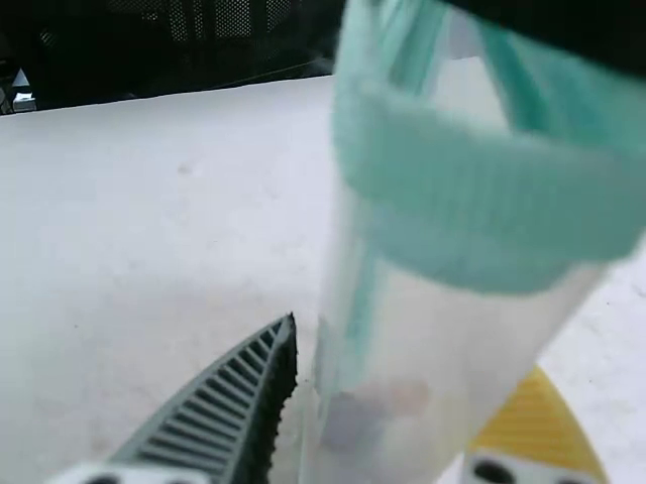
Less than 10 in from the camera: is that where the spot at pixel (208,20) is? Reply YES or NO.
NO.
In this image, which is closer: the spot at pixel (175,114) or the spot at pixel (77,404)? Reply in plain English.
the spot at pixel (77,404)
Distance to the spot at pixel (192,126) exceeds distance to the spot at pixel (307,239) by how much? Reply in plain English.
It's 3.4 in deeper.
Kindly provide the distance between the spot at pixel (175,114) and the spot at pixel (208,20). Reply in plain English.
approx 6.3 in
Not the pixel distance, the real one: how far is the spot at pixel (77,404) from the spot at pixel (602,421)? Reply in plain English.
10.9 in or so.
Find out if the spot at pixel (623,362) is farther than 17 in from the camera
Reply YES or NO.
NO.
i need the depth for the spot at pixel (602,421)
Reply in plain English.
Its depth is about 9.6 in.
